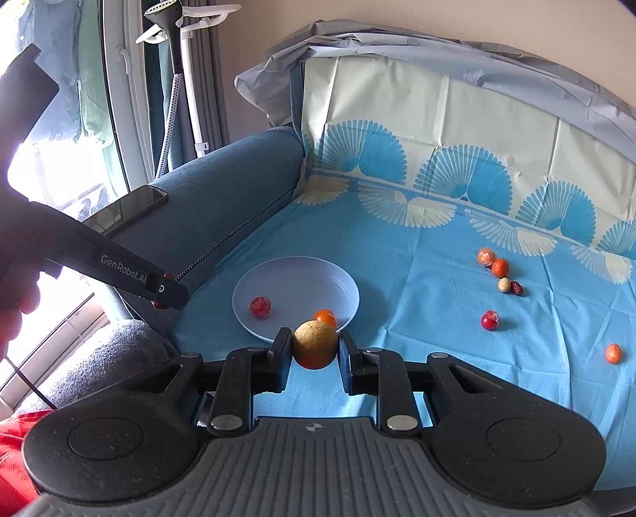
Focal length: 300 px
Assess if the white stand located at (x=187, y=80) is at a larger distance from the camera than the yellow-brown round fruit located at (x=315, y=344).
yes
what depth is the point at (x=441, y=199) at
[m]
approx. 0.740 m
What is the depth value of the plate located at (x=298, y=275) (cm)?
approx. 52.8 cm
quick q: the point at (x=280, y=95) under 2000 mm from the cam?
yes
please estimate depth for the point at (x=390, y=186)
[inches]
approx. 30.6 in
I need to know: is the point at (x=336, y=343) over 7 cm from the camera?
yes
